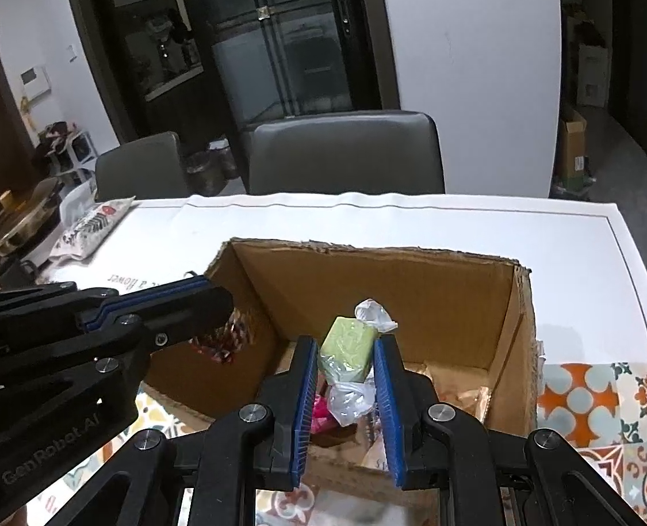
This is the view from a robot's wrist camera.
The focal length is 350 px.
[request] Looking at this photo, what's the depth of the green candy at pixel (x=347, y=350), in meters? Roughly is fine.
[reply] 0.13 meters.
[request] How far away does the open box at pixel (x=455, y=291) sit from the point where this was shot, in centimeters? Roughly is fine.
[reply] 24 centimeters.
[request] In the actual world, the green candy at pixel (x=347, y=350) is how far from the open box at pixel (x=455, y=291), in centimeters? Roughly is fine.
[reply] Around 14 centimeters.
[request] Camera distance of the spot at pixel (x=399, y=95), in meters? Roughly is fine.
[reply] 1.16 meters.
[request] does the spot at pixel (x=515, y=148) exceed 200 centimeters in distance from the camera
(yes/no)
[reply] No.
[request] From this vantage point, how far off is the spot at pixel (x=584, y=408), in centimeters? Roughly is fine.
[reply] Estimated at 25 centimeters.
